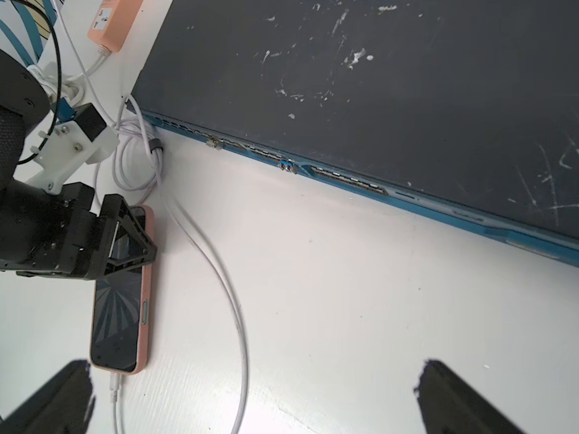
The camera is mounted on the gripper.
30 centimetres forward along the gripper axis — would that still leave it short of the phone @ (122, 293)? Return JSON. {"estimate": false}
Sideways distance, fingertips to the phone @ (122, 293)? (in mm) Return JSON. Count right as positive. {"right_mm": -132}
